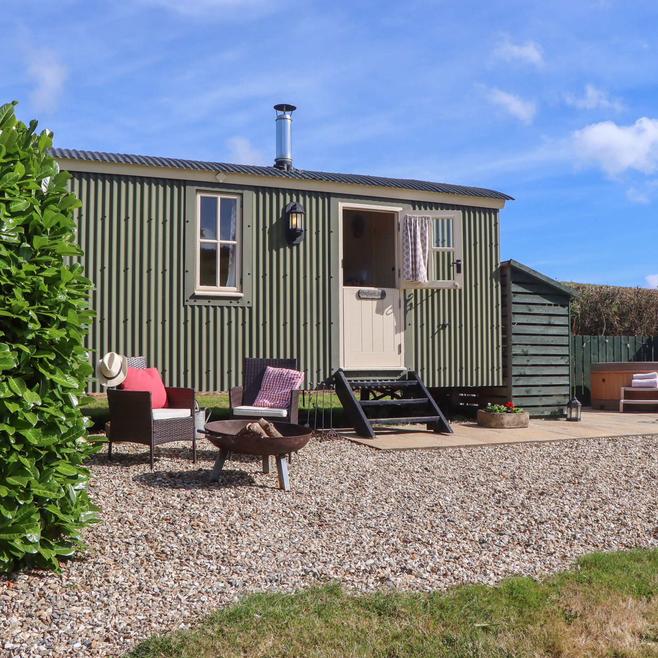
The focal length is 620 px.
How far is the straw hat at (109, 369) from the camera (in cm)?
574.6
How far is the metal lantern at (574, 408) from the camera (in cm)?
888.3
